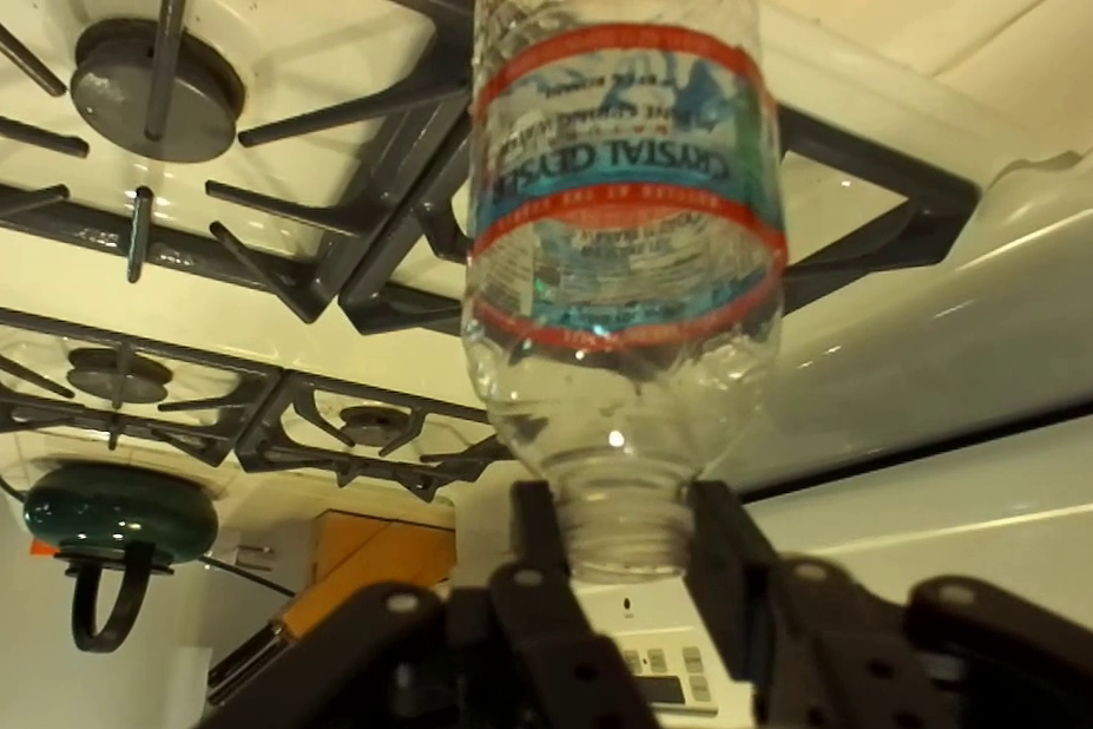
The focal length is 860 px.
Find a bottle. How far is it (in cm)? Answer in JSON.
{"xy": [624, 308], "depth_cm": 15.3}
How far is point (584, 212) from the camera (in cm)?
15.5
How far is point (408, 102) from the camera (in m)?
0.310
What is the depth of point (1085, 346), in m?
0.368
